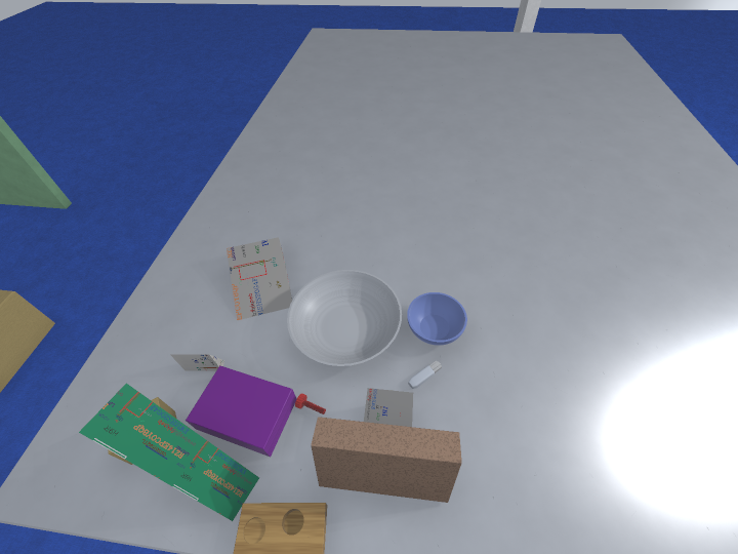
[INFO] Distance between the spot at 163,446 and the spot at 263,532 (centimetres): 14.5
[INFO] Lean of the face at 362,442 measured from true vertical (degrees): 78
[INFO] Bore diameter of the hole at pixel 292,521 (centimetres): 2.4
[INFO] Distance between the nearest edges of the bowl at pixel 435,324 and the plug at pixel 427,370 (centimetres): 2.2
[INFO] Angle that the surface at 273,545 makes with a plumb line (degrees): 90
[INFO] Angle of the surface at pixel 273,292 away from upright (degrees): 74
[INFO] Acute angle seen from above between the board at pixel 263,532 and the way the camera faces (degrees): 89
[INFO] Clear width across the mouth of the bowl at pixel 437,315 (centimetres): 8.3
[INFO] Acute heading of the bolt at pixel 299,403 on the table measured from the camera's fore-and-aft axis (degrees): 64
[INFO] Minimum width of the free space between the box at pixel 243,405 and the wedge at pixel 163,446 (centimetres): 0.8
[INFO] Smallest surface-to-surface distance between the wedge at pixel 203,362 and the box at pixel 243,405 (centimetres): 1.5
